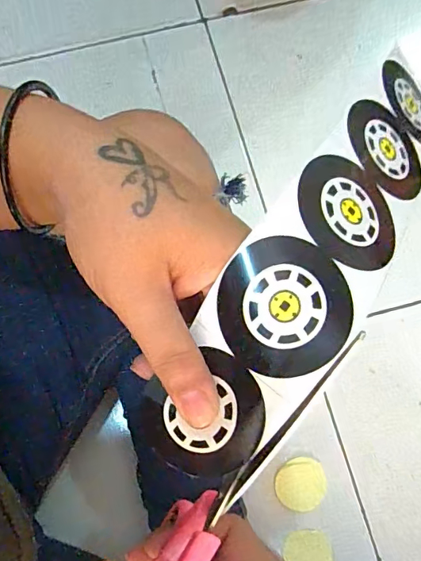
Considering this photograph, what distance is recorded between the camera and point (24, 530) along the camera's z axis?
0.942 ft

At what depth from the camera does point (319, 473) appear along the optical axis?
45.2 centimetres

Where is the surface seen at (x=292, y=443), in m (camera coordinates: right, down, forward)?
(0.084, 0.169, 0.465)

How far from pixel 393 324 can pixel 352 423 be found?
115 mm

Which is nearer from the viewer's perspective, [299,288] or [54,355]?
[299,288]

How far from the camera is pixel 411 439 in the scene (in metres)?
0.480

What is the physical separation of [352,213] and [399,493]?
15.49 inches

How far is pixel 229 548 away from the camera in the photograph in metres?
0.186

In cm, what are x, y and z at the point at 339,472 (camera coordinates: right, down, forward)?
(12.9, 19.2, 45.0)

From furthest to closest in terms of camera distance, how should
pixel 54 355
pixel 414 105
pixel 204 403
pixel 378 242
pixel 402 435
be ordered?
pixel 402 435
pixel 54 355
pixel 414 105
pixel 378 242
pixel 204 403

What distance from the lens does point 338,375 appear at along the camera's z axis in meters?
0.490

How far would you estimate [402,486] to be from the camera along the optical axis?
18.25 inches

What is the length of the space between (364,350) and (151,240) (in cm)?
39.1

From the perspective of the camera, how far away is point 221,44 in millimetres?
646

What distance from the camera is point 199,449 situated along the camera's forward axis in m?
0.163

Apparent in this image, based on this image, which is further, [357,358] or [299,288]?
[357,358]

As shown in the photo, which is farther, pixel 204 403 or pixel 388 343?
pixel 388 343

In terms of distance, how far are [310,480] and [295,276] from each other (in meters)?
0.356

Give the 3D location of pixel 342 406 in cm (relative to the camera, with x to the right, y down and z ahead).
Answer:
(13.9, 13.4, 48.4)

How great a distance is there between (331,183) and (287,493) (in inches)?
14.27

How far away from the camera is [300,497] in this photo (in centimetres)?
44.3

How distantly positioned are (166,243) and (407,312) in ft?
1.390

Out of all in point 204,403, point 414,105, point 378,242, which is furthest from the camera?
point 414,105
